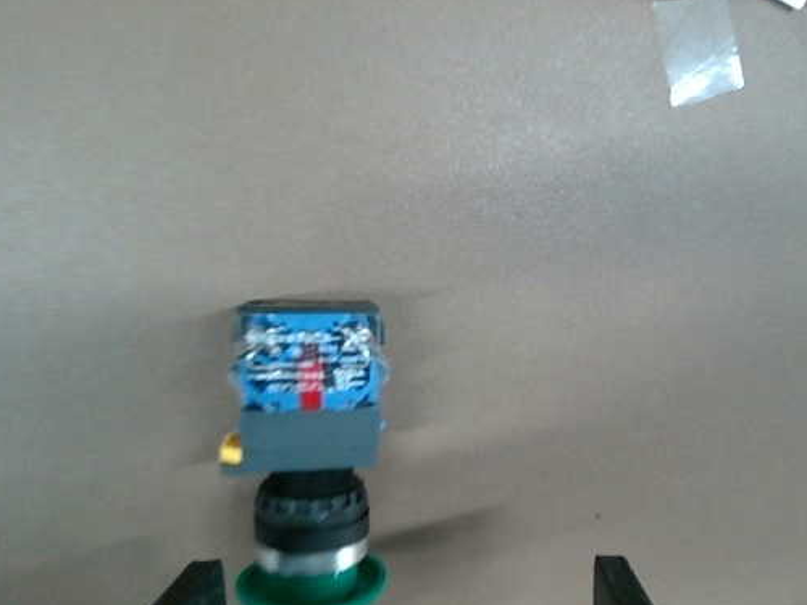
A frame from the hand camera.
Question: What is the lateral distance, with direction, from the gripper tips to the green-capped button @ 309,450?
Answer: 0.9 in to the left

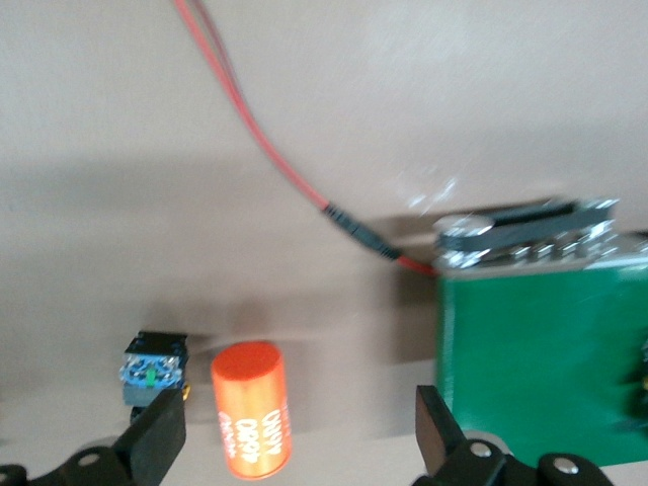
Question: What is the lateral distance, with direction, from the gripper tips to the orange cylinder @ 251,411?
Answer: 1.5 in to the left

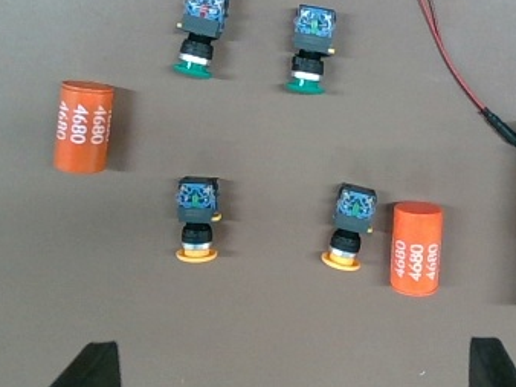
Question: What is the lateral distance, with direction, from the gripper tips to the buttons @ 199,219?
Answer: 4.7 in to the left

